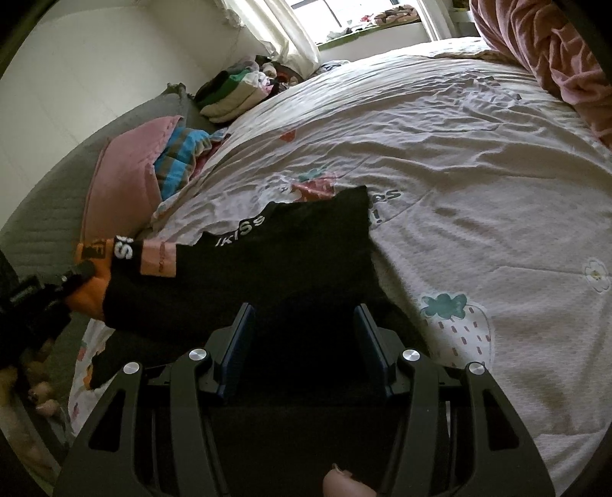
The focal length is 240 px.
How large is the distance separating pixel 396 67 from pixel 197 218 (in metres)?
0.890

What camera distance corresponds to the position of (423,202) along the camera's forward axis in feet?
0.721

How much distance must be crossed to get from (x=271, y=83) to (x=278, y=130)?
1.344 m

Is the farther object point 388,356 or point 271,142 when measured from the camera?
point 271,142

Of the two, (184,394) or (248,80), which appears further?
(248,80)

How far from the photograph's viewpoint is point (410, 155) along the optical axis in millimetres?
266

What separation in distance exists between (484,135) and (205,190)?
0.634 m

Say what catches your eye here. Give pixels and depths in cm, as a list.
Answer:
- pink pillow (122, 184): 59.4 cm
- bed sheet (478, 153): 20.0 cm
- striped blue blanket (184, 153): 75.7 cm
- black sweatshirt (291, 260): 24.6 cm

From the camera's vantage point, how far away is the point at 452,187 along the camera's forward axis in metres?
0.207

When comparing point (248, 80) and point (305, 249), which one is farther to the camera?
point (248, 80)

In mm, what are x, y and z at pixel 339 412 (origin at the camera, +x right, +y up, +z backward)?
(22, -98, -118)

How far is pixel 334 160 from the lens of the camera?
0.358 m

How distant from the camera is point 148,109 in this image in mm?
1105

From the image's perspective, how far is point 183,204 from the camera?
0.617m

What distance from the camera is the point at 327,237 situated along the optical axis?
0.785 feet

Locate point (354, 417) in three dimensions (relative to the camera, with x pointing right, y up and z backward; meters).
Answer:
(0.030, -0.099, -0.112)

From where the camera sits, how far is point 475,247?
0.156 metres

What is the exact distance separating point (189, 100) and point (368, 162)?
1.808 meters
